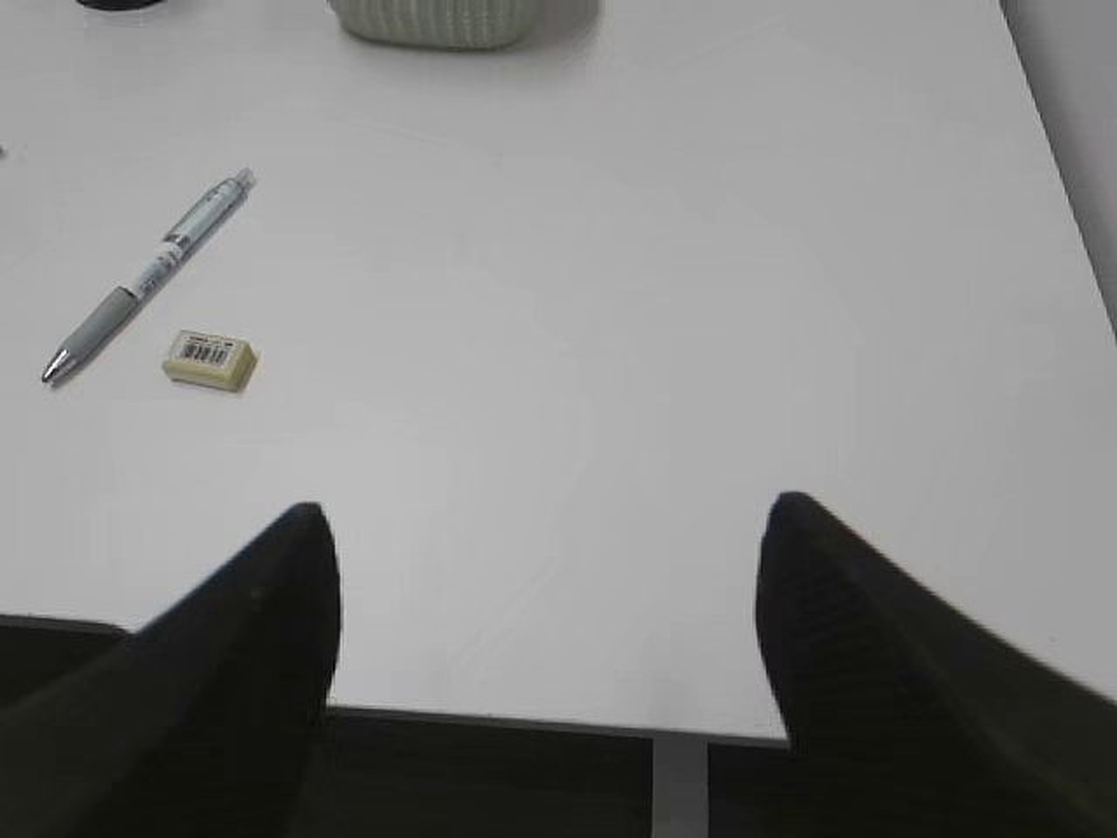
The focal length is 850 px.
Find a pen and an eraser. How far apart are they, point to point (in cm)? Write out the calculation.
Pen: pixel (152, 278), depth: about 41.1 cm
Eraser: pixel (208, 358), depth: about 38.1 cm
Difference across the image: about 5.5 cm
Depth difference = 41.1 - 38.1 = 3.0 cm
Straight-line distance = sqrt(difference across the image^2 + depth difference^2) = sqrt(5.5^2 + 3.0^2) = 6.3 cm
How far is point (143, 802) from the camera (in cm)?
6.6
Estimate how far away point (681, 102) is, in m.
0.492
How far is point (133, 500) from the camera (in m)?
0.357
